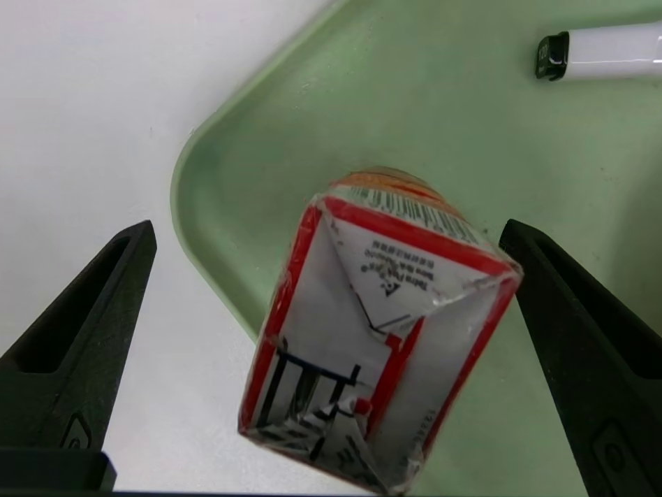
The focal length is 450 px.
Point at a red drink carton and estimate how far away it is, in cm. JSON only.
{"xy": [373, 335], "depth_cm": 7.2}
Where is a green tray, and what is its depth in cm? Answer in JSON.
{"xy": [465, 112], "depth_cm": 14.9}
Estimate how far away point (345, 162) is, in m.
0.159
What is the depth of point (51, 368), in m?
0.079
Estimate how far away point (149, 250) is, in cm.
11.7
